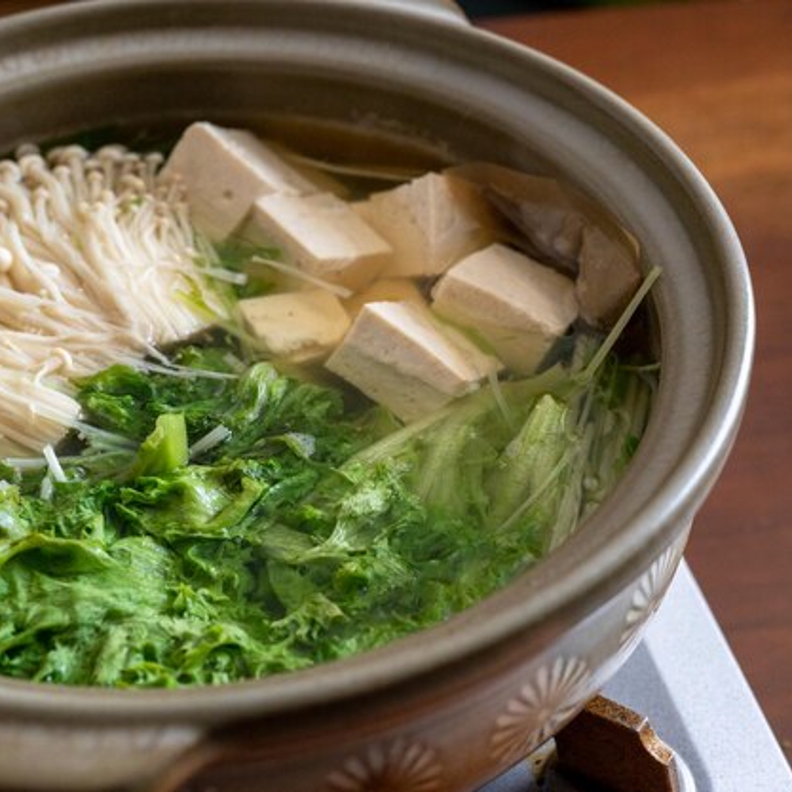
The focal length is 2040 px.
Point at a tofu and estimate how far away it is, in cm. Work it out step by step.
Position in the image: (403, 359)
Edge pixels: (346, 335), (473, 388)
Size in pixels = √((473 - 346)² + (388 - 335)²) = 138 px
Real size ≈ 3.1 cm
Depth = focal length × real size / size in pixels = 2040 × 3.1 / 138 = 45.8 cm
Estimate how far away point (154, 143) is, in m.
0.52
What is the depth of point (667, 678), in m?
0.43
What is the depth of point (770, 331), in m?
0.55
